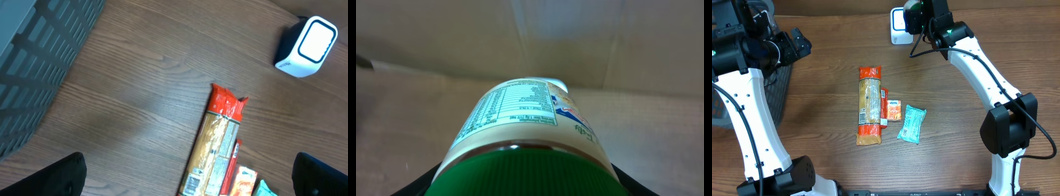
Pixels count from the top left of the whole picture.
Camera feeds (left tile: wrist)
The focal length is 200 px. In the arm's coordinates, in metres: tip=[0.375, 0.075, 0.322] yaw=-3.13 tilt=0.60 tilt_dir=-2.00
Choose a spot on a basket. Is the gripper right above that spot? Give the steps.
Basket: pixel (28, 69)
Where the gripper would land: (142, 121)
Gap right in the image ≈ -0.131 m
Gap up in the image ≈ 0.067 m
Image right, in the arm's axes = (cos(yaw), sin(yaw)) = (cos(-3.13), sin(-3.13)) = (-1.000, -0.012)
Image up, in the arm's axes = (-sin(yaw), cos(yaw)) = (0.012, -1.000)
Move = gap right × image right + gap up × image up = -0.131 × (-1.000, -0.012) + 0.067 × (0.012, -1.000) = (0.132, -0.065) m
Target = tip + move = (0.375, 0.075) + (0.132, -0.065) = (0.507, 0.010) m
Distance to move = √(0.132² + (-0.065)²) = 0.147 m
Lined up (within 0.02 m)? 0.147 ≥ 0.02, so no
